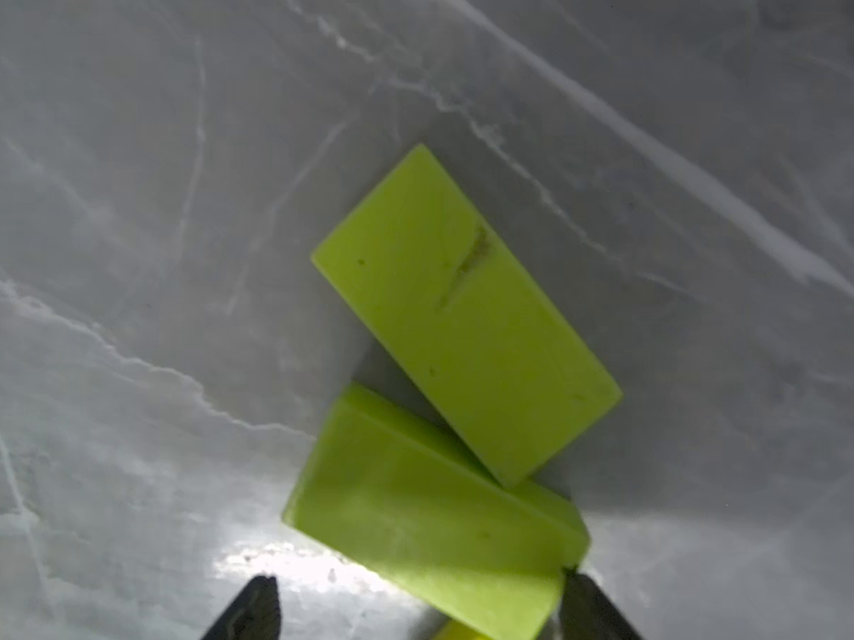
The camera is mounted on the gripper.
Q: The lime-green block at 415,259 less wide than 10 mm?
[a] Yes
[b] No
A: [b]
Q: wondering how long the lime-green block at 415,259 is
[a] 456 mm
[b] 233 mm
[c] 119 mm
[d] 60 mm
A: [d]
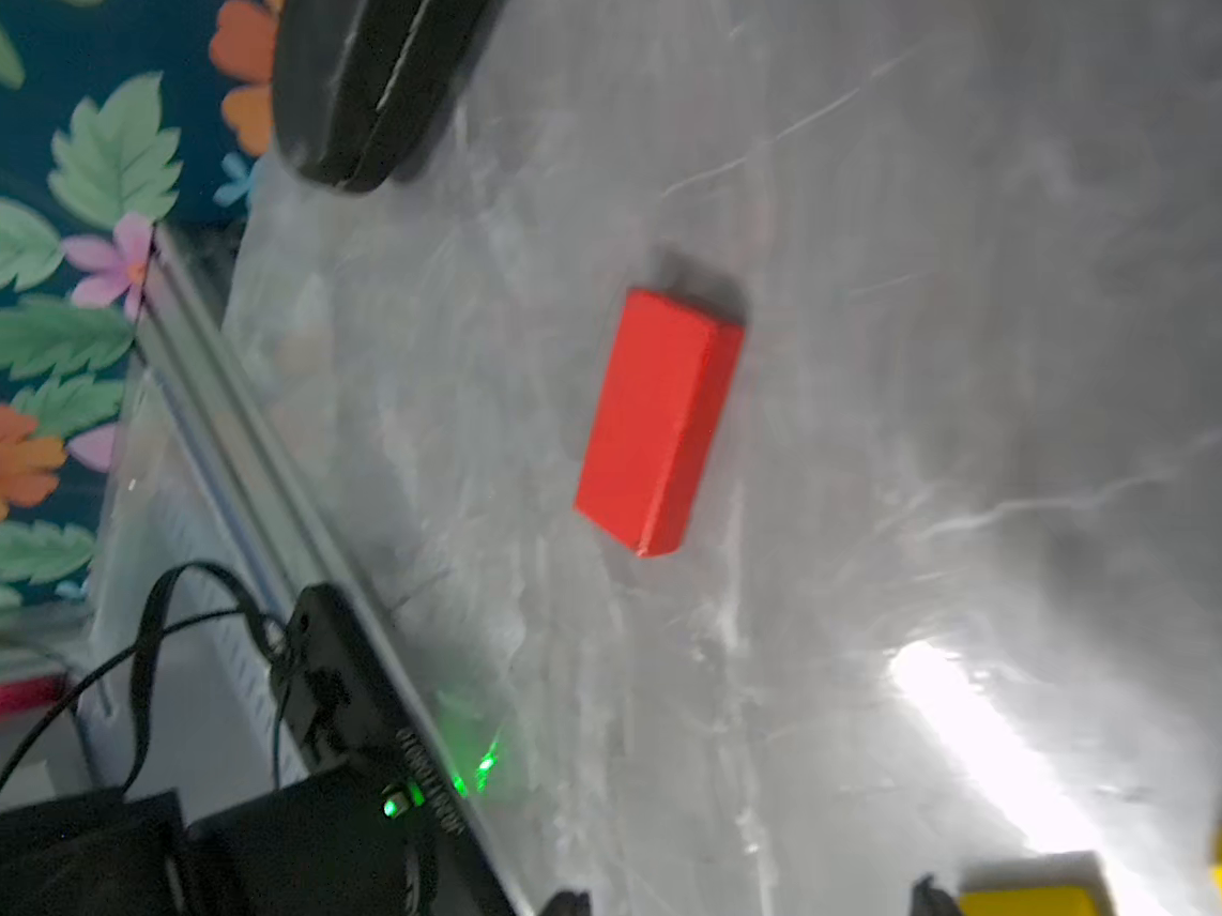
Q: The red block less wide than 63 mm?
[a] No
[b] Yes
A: [b]
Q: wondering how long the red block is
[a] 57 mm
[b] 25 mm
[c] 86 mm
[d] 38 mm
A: [a]
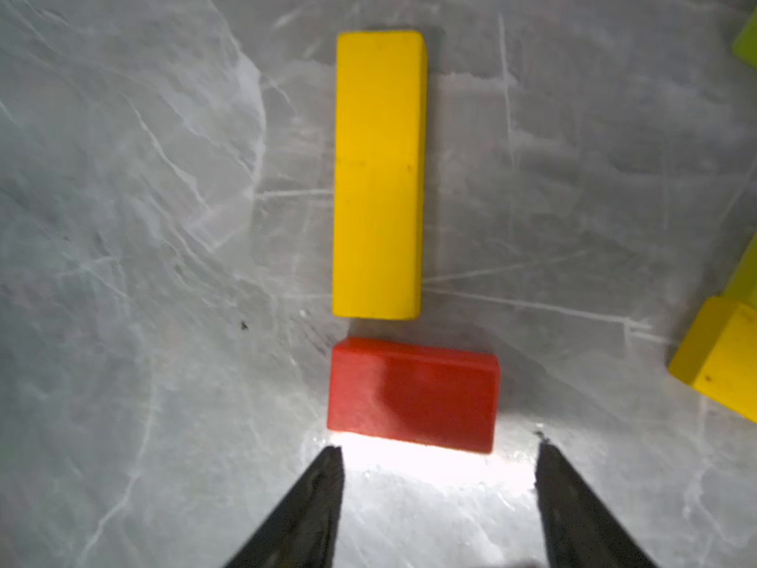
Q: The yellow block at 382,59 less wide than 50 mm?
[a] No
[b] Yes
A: [b]
